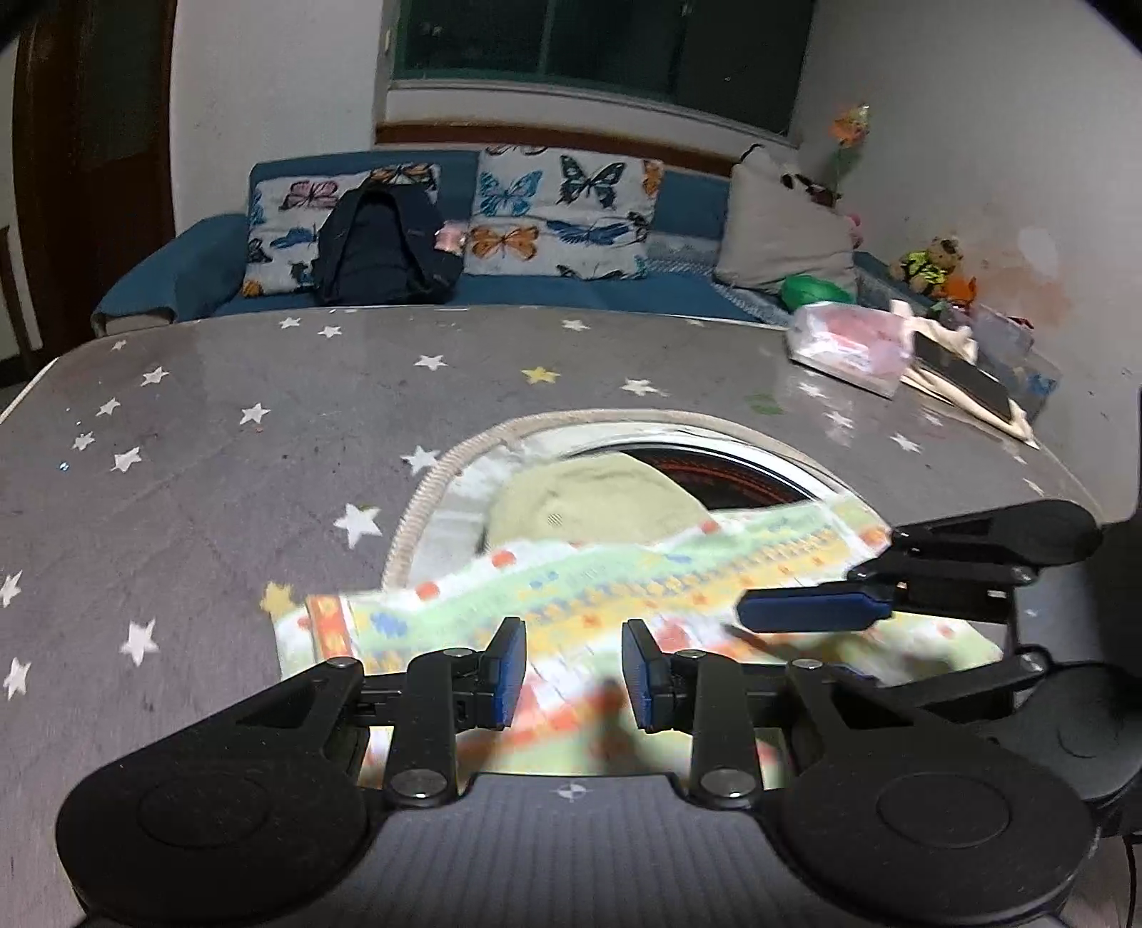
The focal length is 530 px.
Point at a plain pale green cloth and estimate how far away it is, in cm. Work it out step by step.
Position in the image: (604, 497)
Endpoints: (494, 501), (691, 496)
Apparent size = sqrt((691 - 494)^2 + (501 - 496)^2) = 197 px
True size: about 10.7 cm
Depth = focal length * true size / apparent size = 530 * 10.7 / 197 = 28.8 cm
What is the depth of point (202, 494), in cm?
24.9
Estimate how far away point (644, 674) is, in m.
0.117
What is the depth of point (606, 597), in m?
0.217
